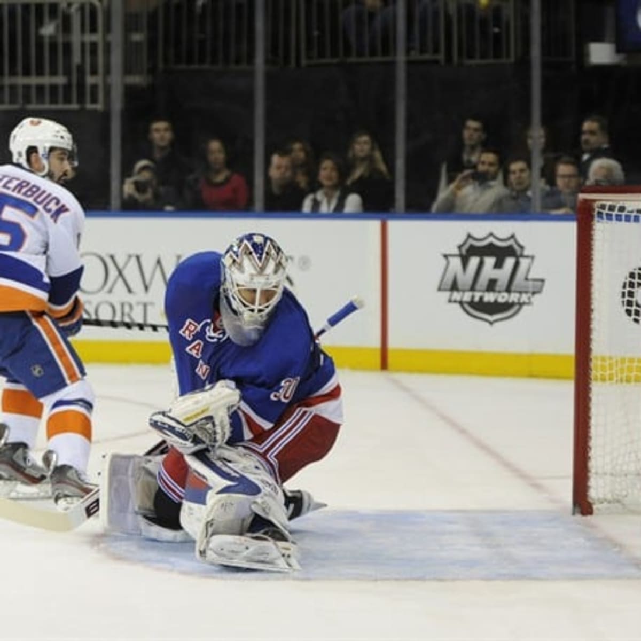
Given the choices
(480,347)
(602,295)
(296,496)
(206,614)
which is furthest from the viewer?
(480,347)

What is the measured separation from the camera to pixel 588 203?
9.57 meters

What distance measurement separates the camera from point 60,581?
25.2 feet

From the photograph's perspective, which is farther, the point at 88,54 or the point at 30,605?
the point at 88,54

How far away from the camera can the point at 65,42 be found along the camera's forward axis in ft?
59.5

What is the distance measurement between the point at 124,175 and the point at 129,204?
178 mm

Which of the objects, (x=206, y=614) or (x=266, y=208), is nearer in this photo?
(x=206, y=614)

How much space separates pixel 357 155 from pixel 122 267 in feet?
4.46

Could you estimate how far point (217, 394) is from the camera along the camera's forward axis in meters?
7.90

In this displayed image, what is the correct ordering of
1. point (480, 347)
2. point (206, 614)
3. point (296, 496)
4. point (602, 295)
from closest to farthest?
point (206, 614), point (296, 496), point (602, 295), point (480, 347)

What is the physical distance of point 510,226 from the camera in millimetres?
16141

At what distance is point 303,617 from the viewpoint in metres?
6.99

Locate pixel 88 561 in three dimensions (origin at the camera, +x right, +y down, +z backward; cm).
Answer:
(-48, 50, -810)

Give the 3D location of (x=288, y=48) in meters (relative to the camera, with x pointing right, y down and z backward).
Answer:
(-0.14, -1.24, -17.78)

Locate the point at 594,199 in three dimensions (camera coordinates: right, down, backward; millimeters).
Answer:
(670, -296, -9562)

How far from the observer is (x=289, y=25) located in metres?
17.8

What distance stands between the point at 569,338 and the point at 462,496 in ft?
19.3

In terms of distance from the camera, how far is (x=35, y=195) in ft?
31.2

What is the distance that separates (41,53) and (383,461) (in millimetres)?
7300

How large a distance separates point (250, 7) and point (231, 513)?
399 inches

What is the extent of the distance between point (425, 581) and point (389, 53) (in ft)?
32.6

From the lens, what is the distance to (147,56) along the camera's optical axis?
1809 centimetres

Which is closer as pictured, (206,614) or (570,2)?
(206,614)
